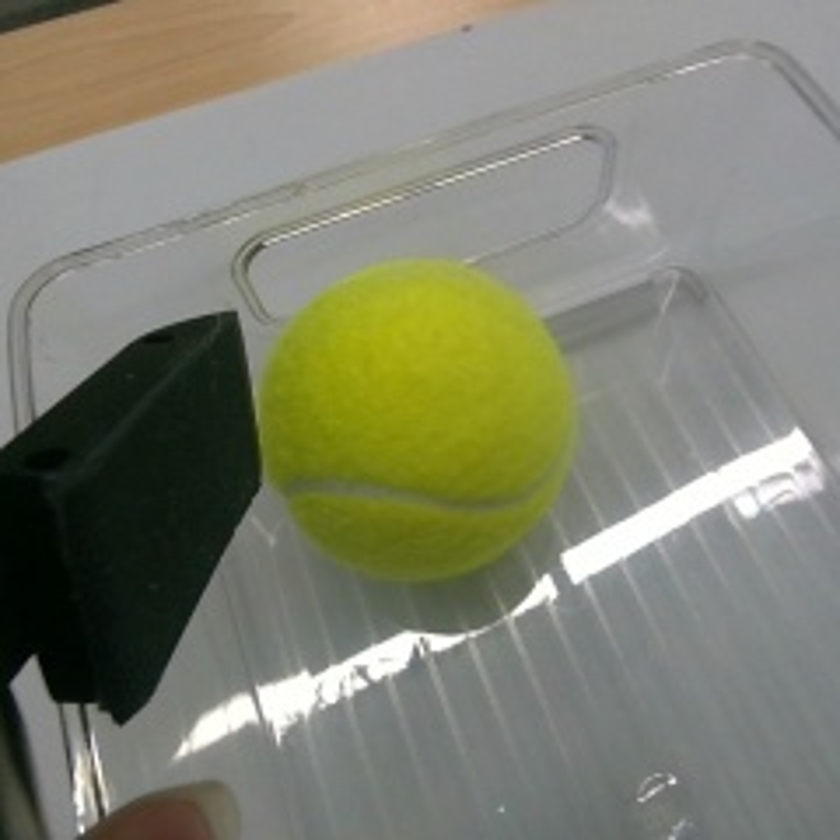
To place the tray at column 680, row 677 at the tennis ball at column 418, row 393, which direction across the image would it travel, left or right?
[A] left [B] right
[A] left
With the tennis ball at column 418, row 393 as the fixed target, is the tray at column 680, row 677 moved down or up in the image?
[A] down [B] up
[B] up
Does the tennis ball at column 418, row 393 measure narrower than 0.11m?
[A] Yes [B] No
[A] Yes
